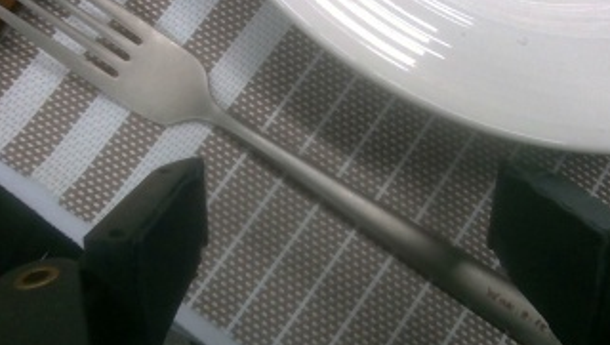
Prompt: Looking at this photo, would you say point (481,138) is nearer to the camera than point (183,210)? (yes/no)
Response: No

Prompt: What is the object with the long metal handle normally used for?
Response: It is normally used for picking up food and bringing it to the mouth.

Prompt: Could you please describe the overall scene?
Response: A metal fork lies diagonally across a woven mat with brown and white stripes, and part of a glossy white plate is visible at the upper right. Dark gripper fingers appear at the lower left and on the right, on either side of the fork's handle.

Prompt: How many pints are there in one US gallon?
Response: There are eight pints in one US gallon.

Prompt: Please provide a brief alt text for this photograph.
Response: Fork beside a white plate on a striped woven mat

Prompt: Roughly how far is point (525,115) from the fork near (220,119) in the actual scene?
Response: 0.077 m

